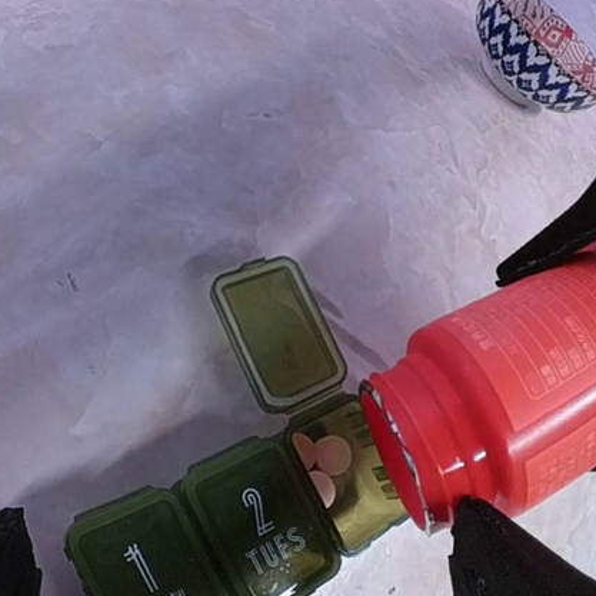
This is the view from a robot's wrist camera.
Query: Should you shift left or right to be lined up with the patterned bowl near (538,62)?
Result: right
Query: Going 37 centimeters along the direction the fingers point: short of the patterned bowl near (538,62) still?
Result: nope
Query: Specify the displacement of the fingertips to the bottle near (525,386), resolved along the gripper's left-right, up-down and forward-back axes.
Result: right by 5.5 centimeters, up by 3.2 centimeters, forward by 0.6 centimeters
